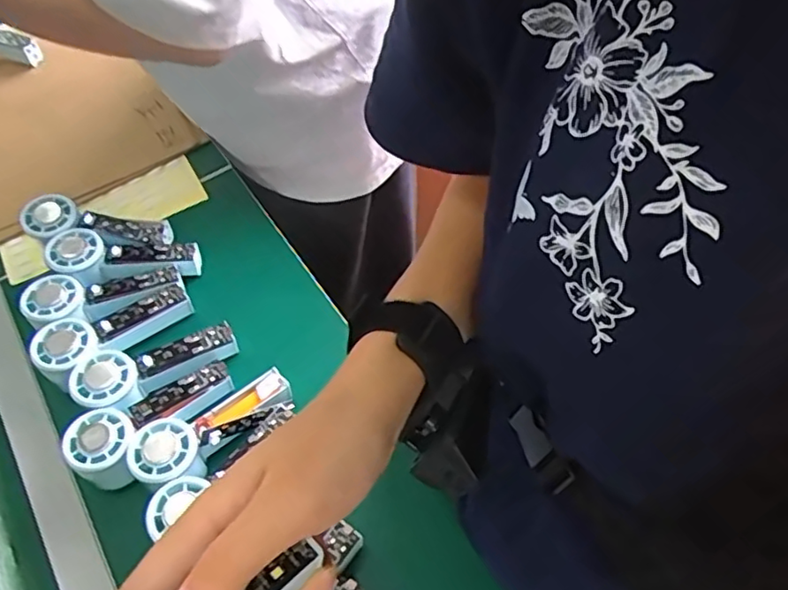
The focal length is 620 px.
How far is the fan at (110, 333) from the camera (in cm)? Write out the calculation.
Endpoints: (38, 370), (178, 285)
True size ≈ 16.3 cm
Size in the image = √((178 - 38)² + (370 - 285)²) = 164 px
Depth = focal length · true size / size in the image = 620 · 16.3 / 164 = 61.6 cm
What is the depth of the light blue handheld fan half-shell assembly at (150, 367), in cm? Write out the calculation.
Endpoints: (68, 391), (239, 350)
True size ≈ 16.7 cm
Size in the image = √((239 - 68)² + (391 - 350)²) = 176 px
Depth = focal length · true size / size in the image = 620 · 16.7 / 176 = 58.8 cm
